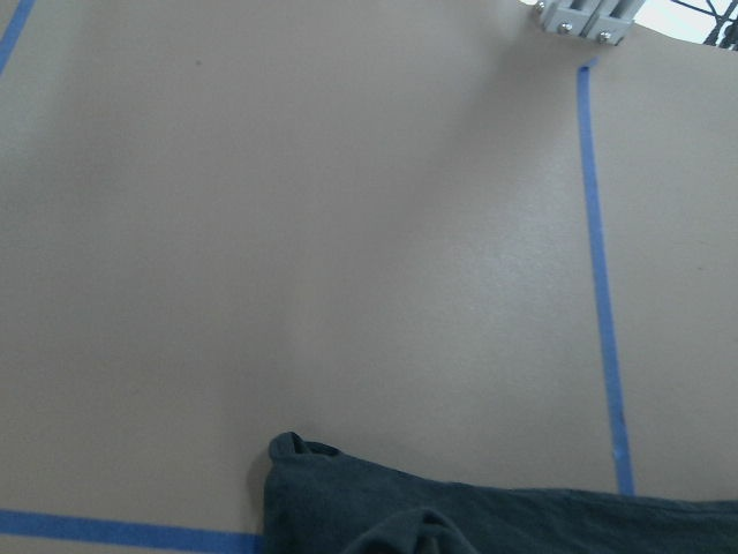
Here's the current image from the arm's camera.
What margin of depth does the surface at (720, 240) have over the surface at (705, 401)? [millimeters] About 48 millimetres.
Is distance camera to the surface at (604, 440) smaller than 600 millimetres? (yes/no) Yes.
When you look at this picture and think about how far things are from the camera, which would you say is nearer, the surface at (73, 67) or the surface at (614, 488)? The surface at (614, 488).
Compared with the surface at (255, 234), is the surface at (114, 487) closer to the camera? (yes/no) Yes.
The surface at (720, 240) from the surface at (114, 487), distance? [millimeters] About 403 millimetres.
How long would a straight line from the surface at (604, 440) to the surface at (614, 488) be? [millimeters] About 26 millimetres.
